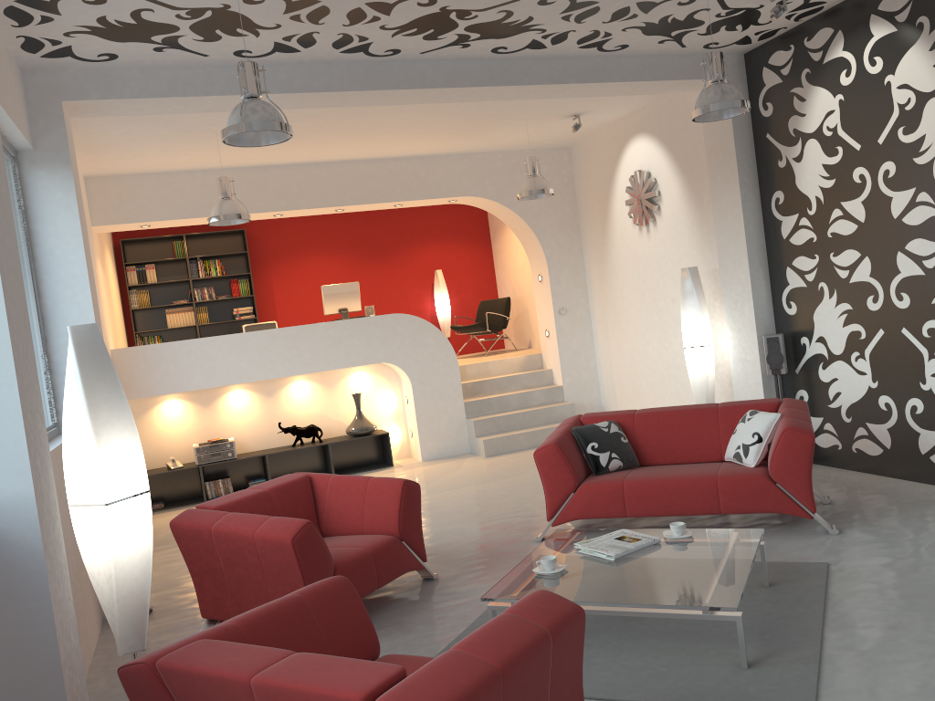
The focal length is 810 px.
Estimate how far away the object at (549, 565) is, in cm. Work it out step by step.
Edges: (534, 567), (567, 565)
True size ≈ 16.4 cm
Size in the image = sqrt((567 - 534)^2 + (567 - 565)^2) = 33 px
Depth = focal length * true size / size in the image = 810 * 16.4 / 33 = 402.5 cm
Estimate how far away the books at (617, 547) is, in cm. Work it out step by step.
Edges: (575, 548), (660, 540)
True size ≈ 45.1 cm
Size in the image = sqrt((660 - 575)^2 + (548 - 540)^2) = 85 px
Depth = focal length * true size / size in the image = 810 * 45.1 / 85 = 429.8 cm
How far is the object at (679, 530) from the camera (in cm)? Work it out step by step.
Edges: (662, 532), (692, 532)
True size ≈ 15.7 cm
Size in the image = 692 - 662 = 30 px
Depth = focal length * true size / size in the image = 810 * 15.7 / 30 = 423.9 cm
